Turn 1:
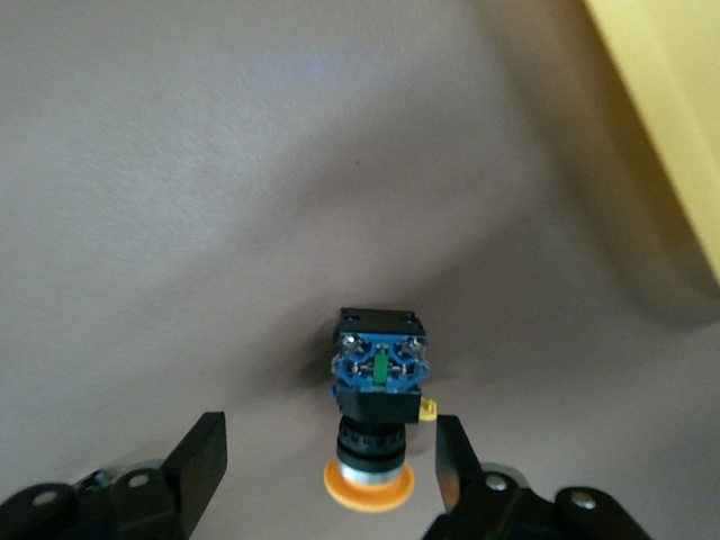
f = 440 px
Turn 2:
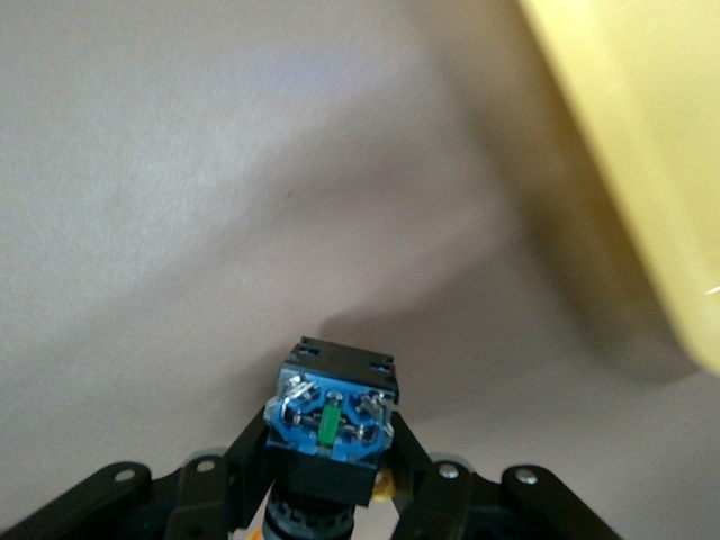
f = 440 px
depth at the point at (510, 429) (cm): 18.1
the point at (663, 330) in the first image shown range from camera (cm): 19.2
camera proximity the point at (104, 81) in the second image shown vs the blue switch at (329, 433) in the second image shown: blue switch at (329, 433) in the second image shown
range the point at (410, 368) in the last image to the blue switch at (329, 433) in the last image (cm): 6.5
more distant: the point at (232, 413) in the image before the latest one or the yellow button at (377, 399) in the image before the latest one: point at (232, 413) in the image before the latest one
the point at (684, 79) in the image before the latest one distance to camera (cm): 16.5
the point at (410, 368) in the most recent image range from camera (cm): 17.3
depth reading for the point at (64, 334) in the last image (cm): 16.3
